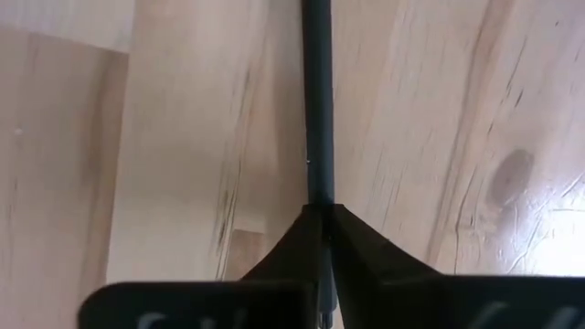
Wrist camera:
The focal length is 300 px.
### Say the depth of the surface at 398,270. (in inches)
2.4

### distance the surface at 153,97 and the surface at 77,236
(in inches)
2.2

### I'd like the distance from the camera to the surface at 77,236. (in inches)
4.1

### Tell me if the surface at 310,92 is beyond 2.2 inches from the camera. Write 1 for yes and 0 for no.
1

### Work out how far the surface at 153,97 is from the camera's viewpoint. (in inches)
3.9

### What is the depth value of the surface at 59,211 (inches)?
4.0

